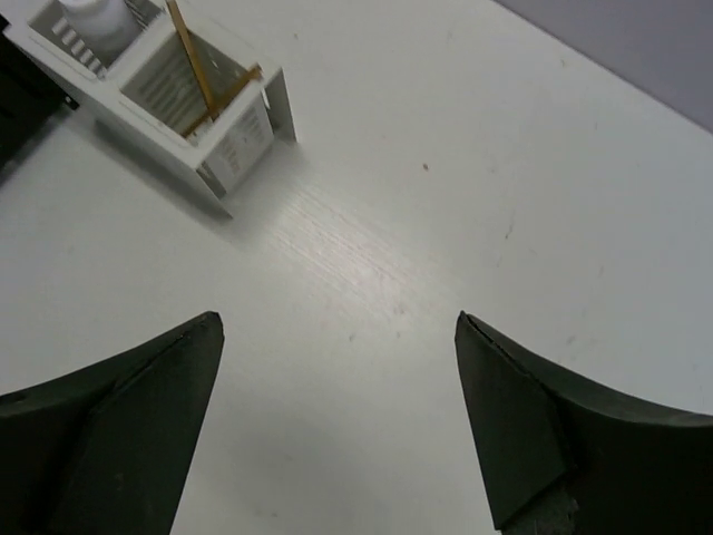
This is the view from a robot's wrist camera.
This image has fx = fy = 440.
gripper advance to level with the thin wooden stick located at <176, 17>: 28.3 cm
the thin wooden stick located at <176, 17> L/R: left
